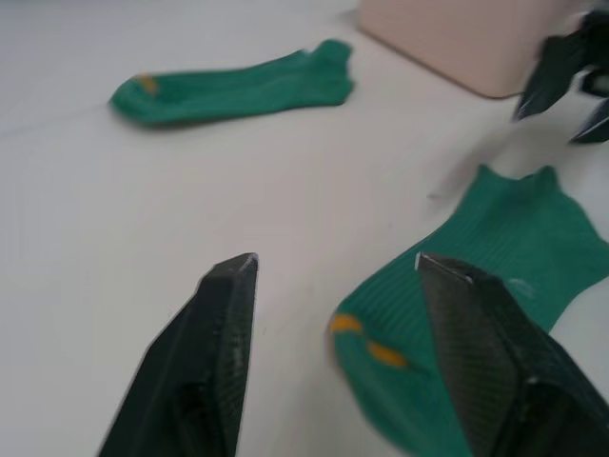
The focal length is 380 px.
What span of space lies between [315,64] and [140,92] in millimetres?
162

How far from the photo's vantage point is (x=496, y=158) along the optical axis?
0.946 ft

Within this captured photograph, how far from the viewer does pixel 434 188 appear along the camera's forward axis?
0.843ft

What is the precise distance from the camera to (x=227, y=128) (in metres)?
0.289

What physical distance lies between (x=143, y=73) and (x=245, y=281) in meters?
0.333

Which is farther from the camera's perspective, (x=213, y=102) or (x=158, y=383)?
(x=213, y=102)

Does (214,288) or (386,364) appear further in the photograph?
(386,364)

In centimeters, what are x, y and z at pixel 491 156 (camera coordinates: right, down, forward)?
(14.2, -5.4, 29.0)

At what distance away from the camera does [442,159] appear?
11.09 inches

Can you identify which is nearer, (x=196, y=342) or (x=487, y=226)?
(x=196, y=342)

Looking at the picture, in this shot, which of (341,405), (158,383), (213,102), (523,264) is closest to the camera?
(158,383)

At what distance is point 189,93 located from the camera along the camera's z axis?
30.8 centimetres

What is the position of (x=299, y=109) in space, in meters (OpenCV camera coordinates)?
(-0.006, -0.100, 0.320)

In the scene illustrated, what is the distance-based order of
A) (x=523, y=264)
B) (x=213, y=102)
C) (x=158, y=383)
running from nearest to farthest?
(x=158, y=383) → (x=523, y=264) → (x=213, y=102)

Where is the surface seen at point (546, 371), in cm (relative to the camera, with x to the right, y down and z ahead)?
(3.6, 2.2, 5.7)

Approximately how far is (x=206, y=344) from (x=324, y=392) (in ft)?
0.327

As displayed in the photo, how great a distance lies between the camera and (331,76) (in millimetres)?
354

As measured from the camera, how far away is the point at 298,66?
35.3cm

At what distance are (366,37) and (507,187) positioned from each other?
11.29 inches

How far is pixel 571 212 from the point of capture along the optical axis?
242 mm

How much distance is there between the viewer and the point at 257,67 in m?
0.350

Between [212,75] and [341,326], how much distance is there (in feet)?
0.845

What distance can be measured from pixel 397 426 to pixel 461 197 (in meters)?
0.162
